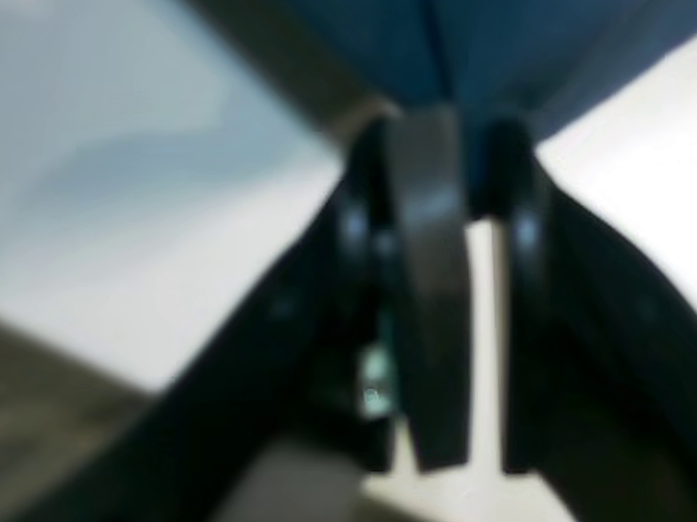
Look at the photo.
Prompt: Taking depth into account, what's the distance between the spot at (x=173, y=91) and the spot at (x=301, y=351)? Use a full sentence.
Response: From the spot at (x=173, y=91) to the spot at (x=301, y=351) it is 0.066 metres.

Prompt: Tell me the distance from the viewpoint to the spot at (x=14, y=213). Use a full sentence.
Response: Measured from the camera, the spot at (x=14, y=213) is 0.136 metres away.

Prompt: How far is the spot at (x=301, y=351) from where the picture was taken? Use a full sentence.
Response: The range from the camera to the spot at (x=301, y=351) is 0.079 metres.

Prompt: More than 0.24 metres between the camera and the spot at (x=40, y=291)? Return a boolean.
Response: False

